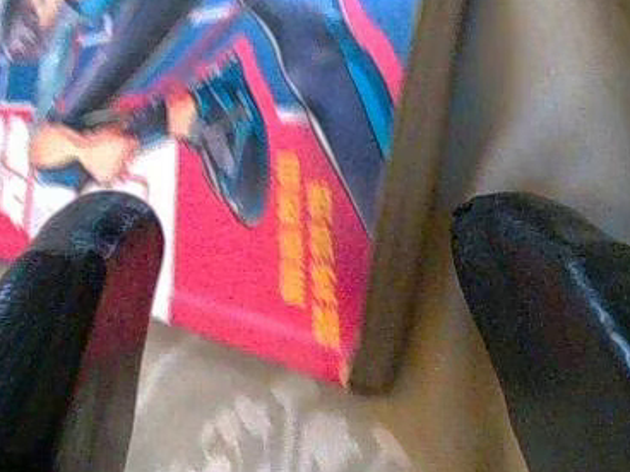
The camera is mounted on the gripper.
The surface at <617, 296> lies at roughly 7 centimeters from the camera.
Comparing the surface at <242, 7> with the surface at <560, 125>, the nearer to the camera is the surface at <560, 125>.
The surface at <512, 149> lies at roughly 11 centimeters from the camera.
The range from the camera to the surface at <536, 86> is 10 centimeters.
